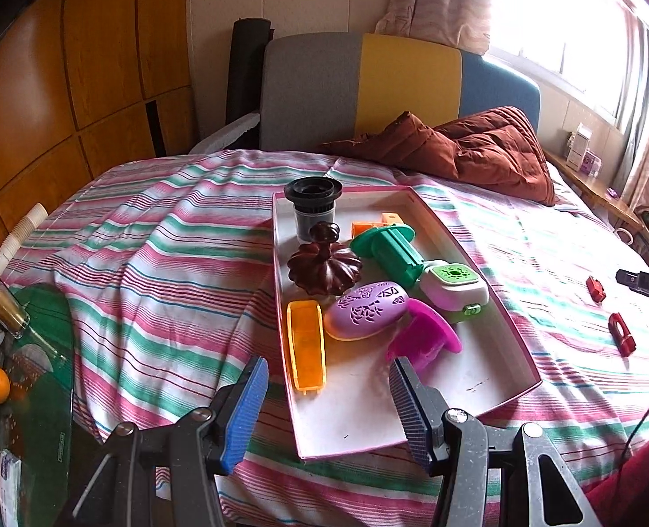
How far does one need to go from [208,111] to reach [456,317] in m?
1.504

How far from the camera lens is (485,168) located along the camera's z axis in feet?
1.421

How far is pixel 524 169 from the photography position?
1.531ft

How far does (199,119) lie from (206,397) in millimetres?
1507

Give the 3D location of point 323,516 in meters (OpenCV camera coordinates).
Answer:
(-0.001, 0.159, 0.117)

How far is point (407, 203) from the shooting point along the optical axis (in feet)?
1.184

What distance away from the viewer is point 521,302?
0.823 feet

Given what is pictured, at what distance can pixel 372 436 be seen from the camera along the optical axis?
0.502ft

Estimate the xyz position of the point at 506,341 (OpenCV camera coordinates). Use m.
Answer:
(0.158, 0.063, 0.190)

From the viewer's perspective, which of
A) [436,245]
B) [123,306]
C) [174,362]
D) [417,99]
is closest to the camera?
[174,362]

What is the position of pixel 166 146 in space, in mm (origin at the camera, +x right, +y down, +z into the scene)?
(-722, -558, 1024)

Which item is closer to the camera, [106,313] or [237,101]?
[106,313]

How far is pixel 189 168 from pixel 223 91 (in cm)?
98.8

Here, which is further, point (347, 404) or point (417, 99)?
point (417, 99)

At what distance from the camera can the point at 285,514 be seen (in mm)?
118

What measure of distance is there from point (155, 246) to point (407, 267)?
0.979ft

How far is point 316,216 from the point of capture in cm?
26.7

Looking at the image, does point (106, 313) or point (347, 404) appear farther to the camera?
point (106, 313)

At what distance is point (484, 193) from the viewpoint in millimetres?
447

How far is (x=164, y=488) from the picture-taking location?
11.7cm

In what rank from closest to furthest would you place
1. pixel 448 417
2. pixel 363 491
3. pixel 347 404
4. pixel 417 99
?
pixel 448 417
pixel 363 491
pixel 347 404
pixel 417 99

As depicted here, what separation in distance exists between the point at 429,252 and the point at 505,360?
14.8cm

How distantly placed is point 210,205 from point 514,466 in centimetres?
42.8
